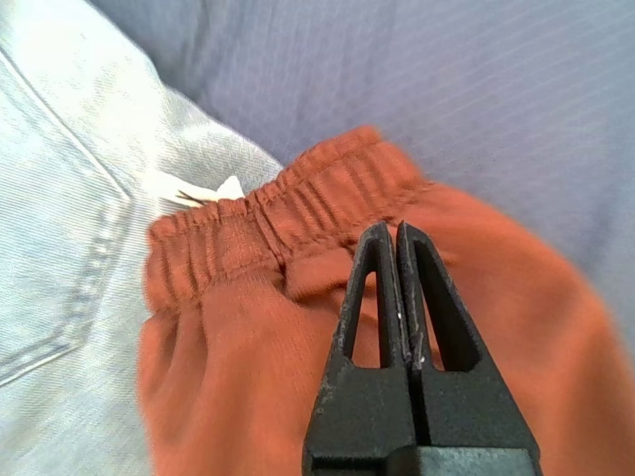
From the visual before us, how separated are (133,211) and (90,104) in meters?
0.060

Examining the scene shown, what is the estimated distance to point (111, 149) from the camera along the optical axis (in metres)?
0.227

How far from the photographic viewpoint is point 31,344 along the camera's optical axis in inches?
8.50

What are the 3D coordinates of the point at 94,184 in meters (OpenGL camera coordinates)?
(-0.112, 0.027, -0.225)

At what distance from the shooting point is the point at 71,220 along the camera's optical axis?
0.733 feet

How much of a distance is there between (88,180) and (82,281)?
0.051 metres

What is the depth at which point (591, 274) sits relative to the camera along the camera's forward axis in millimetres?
197

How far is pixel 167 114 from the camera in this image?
0.738 ft

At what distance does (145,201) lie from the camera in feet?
0.732

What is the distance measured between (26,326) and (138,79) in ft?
0.440

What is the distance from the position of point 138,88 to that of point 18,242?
0.097 metres

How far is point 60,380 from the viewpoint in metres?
0.213

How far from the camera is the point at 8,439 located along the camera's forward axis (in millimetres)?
211

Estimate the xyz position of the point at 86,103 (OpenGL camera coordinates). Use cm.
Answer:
(-11.8, 6.9, -22.9)

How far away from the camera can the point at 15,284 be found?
219 mm

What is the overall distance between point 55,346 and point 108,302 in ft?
0.106

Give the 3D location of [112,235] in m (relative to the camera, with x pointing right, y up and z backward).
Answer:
(-0.101, 0.001, -0.221)

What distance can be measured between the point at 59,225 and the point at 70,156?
3.5 centimetres
